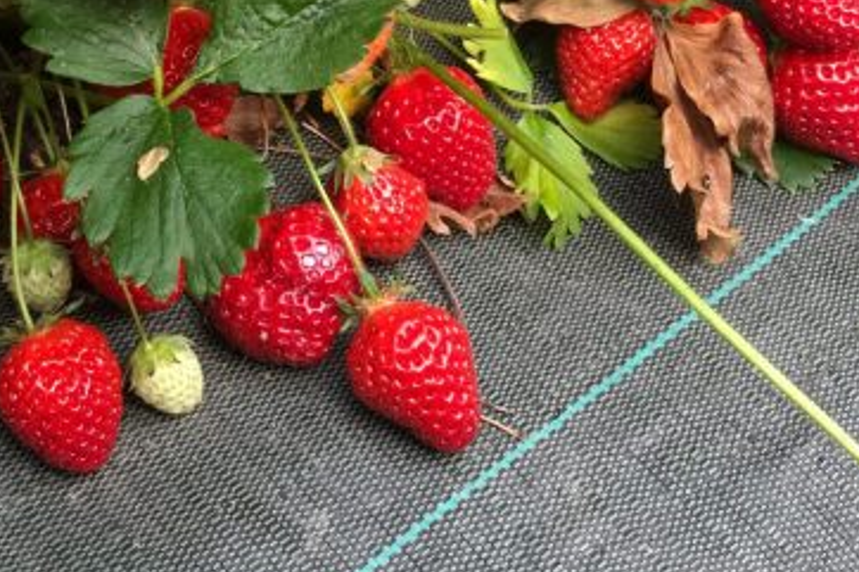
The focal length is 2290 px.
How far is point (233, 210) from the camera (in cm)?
49.5
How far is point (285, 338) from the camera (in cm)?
53.3
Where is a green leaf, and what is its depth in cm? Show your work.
Pixel: (167, 195)
Opposite edges: (81, 129), (245, 255)
Apparent size = √((245 - 81)² + (255 - 129)²) = 207 px
True size ≈ 4.5 cm
Distance = focal length · true size / apparent size = 2290 · 4.5 / 207 = 49.8 cm
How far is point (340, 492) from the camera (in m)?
0.53
